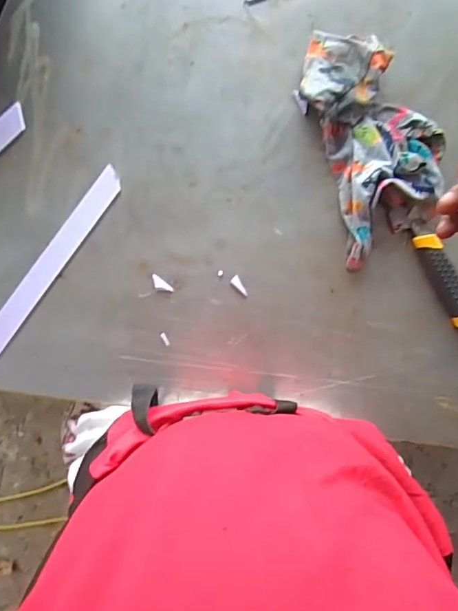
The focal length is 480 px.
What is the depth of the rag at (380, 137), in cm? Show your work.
Edges: (314, 31), (355, 270)
True size ≈ 28.8 cm
Size in the image = √((355 - 314)² + (270 - 31)²) = 242 px
Distance from the camera = focal length · true size / size in the image = 480 · 28.8 / 242 = 57.1 cm
